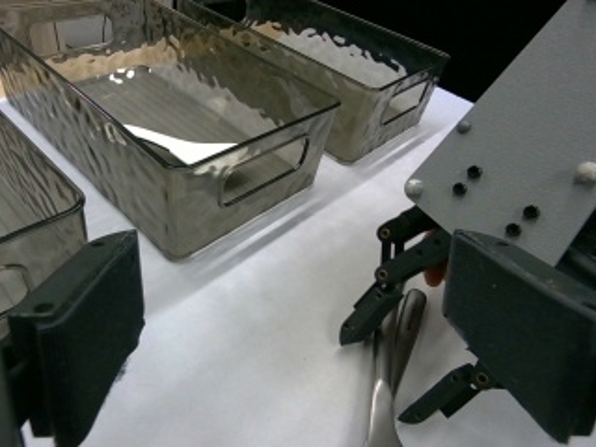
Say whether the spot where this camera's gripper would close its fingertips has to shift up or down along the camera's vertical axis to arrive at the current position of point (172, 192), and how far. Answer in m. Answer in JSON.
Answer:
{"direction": "up", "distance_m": 0.024}

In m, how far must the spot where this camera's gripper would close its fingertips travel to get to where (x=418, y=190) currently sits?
0.057

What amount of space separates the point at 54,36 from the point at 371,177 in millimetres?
321

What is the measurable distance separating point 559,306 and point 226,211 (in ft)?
0.710

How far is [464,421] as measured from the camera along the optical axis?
224 mm

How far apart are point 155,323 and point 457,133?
0.180 m

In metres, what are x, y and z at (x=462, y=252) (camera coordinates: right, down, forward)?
(0.035, 0.006, 0.089)

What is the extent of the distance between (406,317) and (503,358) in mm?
189

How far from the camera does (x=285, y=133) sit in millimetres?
262

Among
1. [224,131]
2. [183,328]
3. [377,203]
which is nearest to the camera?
[183,328]

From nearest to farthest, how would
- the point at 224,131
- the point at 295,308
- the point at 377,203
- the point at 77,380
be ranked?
the point at 77,380 < the point at 295,308 < the point at 377,203 < the point at 224,131

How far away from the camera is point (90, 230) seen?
260mm

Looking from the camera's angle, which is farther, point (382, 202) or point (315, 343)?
point (382, 202)

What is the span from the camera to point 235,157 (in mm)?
233

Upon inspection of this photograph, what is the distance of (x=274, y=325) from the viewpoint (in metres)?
0.240

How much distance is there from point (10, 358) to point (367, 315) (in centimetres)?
18.8

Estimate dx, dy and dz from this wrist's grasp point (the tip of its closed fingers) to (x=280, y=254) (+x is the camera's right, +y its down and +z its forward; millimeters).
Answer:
(-12, 14, 169)

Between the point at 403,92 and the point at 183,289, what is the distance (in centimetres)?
26.5

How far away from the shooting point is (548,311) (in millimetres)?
69

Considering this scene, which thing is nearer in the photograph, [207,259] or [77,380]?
[77,380]

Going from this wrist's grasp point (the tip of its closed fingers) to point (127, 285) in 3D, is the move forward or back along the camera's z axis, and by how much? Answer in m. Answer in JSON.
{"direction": "back", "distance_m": 0.029}

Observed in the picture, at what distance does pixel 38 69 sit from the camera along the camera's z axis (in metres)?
0.268

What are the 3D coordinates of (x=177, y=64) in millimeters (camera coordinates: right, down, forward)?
(-124, -164, 405)

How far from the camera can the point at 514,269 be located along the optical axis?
7.6 centimetres

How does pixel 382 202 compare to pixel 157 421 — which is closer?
pixel 157 421

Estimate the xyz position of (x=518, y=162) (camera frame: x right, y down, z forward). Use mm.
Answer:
(68, -19, 131)

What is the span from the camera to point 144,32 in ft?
1.363
